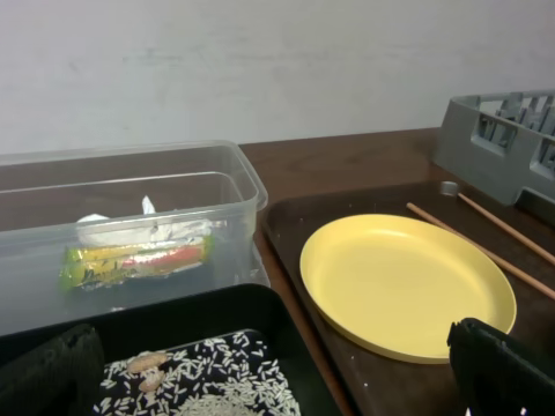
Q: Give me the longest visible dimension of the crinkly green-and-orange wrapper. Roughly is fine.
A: Around 98 mm
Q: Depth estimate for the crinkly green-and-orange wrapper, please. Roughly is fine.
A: Around 257 mm
